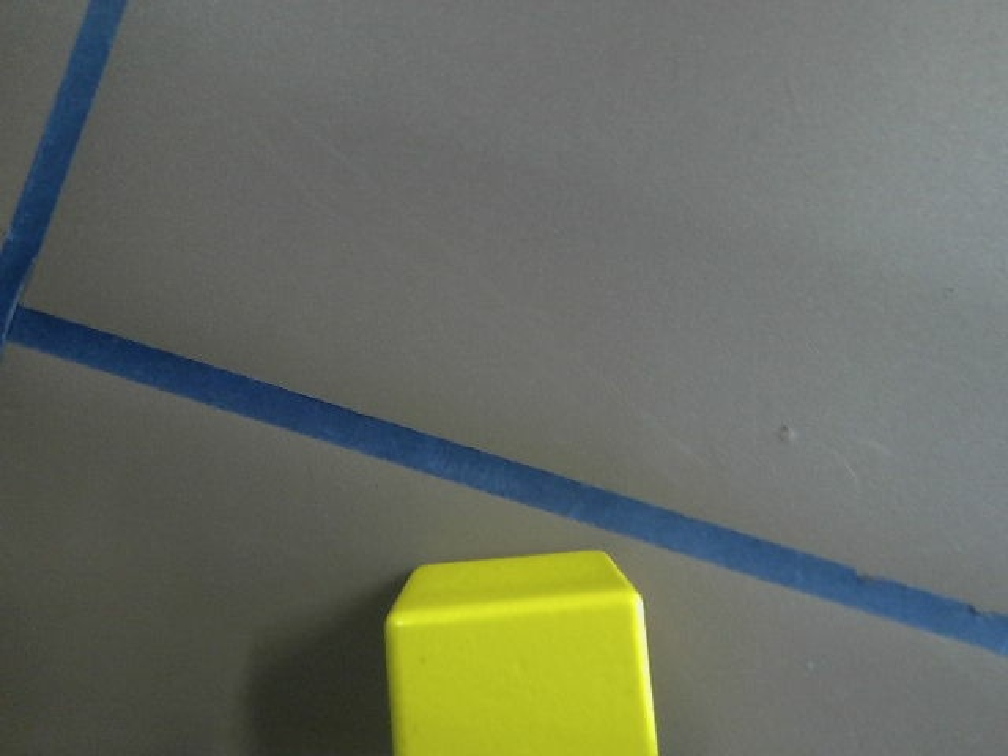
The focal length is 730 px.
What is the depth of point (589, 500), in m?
0.187
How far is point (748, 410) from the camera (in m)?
0.188
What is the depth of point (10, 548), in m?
0.185
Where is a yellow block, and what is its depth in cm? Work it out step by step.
Location: (520, 652)
Edge pixels: (389, 671), (645, 651)
Size in the image = √((645 - 389)² + (671 - 651)²) = 257 px
True size ≈ 4.8 cm
Distance = focal length · true size / size in the image = 730 · 4.8 / 257 = 13.6 cm
